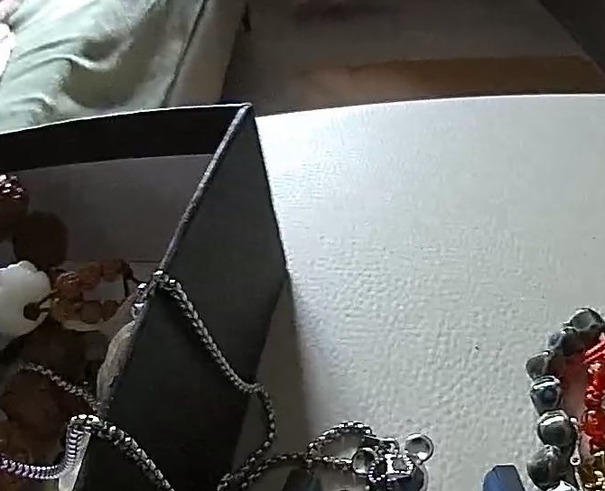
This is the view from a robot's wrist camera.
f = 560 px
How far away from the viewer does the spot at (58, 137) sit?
15.2 cm.
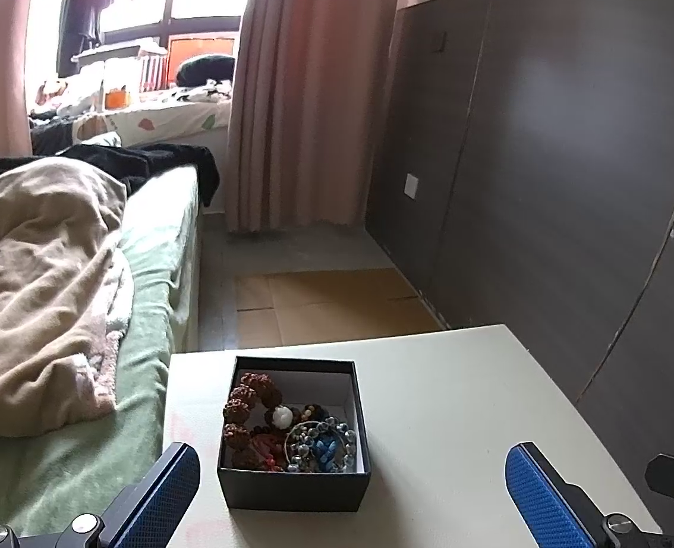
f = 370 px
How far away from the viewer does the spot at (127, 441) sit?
26.9 cm.
